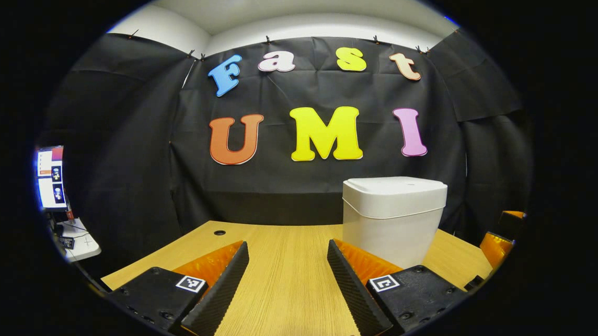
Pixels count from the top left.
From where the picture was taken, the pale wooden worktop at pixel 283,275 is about 335 millimetres away.
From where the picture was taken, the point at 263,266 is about 370 millimetres away.
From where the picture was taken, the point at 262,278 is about 314 millimetres away.
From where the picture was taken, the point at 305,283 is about 300 millimetres away.
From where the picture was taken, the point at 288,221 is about 709 millimetres away.
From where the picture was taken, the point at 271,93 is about 737 millimetres away.
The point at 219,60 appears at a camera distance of 748 millimetres.
